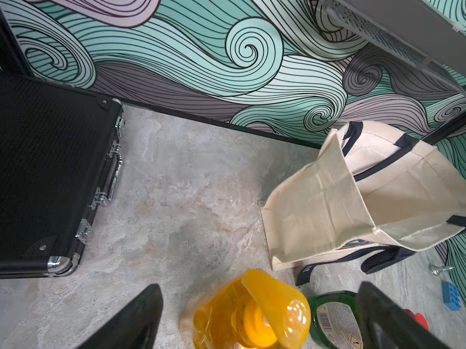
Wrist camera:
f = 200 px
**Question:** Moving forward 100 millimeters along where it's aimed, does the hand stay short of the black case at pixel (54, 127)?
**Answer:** Yep.

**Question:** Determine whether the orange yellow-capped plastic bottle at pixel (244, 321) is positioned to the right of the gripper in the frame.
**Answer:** Nope.

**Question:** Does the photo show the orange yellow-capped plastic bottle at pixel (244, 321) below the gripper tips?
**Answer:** Yep.

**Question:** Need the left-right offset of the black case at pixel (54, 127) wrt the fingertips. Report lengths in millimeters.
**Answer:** Left 329 millimeters.

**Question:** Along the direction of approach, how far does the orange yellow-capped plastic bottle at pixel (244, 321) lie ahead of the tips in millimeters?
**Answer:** 27 millimeters.

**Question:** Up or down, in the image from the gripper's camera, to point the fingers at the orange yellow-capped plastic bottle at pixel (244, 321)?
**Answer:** Down.

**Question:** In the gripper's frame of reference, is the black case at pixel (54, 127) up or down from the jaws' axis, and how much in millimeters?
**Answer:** Up 14 millimeters.

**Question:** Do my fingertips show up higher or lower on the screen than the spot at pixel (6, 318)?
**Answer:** Higher.

